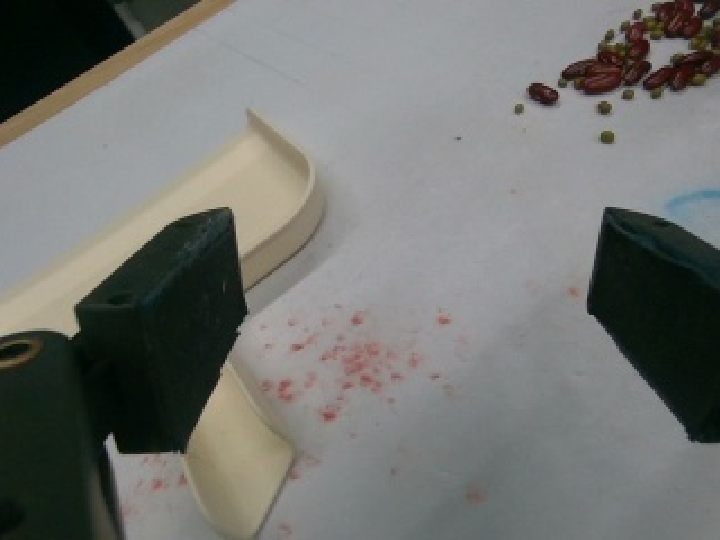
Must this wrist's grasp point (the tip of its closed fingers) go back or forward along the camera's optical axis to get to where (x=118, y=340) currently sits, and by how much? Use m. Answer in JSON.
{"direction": "back", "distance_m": 0.035}

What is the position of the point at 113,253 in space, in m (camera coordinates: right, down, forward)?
(-0.121, -0.008, 0.249)

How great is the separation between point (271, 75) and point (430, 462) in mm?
258

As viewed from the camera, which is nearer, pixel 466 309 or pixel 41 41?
pixel 466 309

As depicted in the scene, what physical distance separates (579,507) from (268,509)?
0.298ft

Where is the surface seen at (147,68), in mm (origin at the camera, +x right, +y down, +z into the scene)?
(-157, -149, 371)

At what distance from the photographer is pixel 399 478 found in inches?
5.76

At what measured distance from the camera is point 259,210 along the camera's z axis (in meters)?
0.236

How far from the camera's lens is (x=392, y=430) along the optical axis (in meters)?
0.155

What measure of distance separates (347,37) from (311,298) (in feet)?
0.652

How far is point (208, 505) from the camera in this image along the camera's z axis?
15.3 cm

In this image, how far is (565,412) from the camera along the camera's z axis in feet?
0.467

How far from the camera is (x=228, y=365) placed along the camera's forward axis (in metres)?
0.179

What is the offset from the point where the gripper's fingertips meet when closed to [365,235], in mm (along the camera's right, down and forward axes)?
(-9, -10, 101)

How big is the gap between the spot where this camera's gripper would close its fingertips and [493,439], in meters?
0.073

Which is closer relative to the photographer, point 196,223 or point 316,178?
point 196,223

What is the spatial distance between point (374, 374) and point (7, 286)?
20.7cm

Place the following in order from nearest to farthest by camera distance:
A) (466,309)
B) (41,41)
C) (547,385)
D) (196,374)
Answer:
(196,374) → (547,385) → (466,309) → (41,41)

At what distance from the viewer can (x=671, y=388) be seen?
0.082 meters

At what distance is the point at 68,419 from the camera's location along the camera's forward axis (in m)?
0.057

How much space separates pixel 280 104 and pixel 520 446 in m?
0.231

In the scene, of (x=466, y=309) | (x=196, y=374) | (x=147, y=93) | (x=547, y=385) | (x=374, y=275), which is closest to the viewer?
(x=196, y=374)

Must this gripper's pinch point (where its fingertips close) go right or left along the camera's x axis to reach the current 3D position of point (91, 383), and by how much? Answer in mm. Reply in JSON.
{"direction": "left", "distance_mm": 50}

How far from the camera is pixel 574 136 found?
0.205 metres

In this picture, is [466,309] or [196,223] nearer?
[196,223]

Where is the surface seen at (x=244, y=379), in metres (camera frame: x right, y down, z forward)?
(-0.041, 0.039, 0.178)
